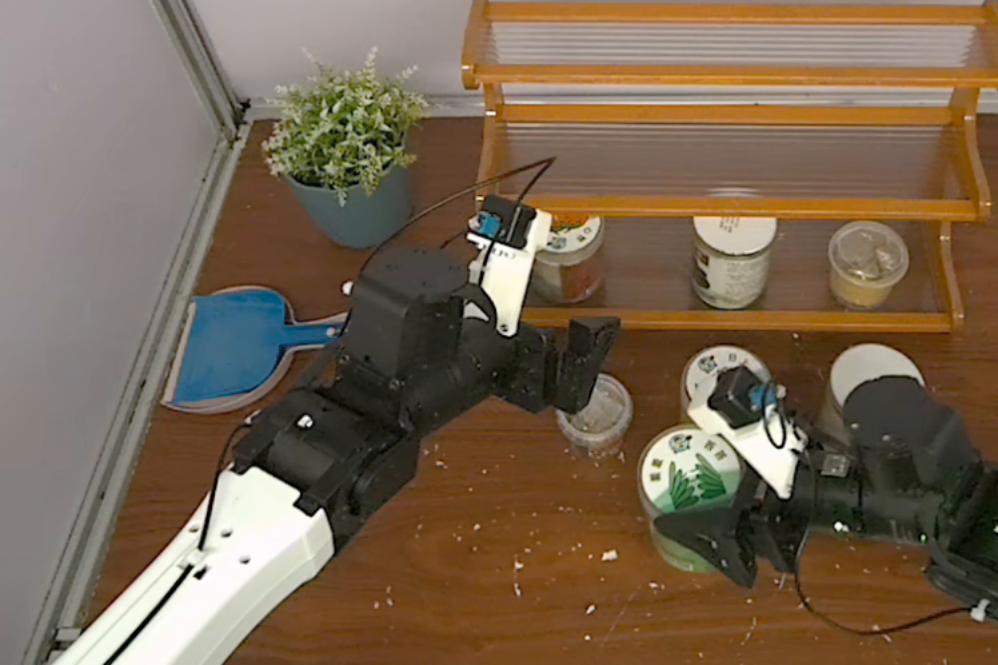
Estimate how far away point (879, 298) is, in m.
1.010
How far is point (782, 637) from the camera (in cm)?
83.0
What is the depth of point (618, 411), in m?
0.899
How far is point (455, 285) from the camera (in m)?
0.581
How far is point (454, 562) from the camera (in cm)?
87.7
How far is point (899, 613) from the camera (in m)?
0.842
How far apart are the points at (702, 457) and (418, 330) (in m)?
0.282
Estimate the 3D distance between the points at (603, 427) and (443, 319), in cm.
35.3
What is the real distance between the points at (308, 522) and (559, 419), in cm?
40.3
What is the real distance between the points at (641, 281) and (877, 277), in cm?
25.2
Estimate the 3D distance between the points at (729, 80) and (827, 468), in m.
0.350
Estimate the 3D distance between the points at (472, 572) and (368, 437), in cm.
37.8
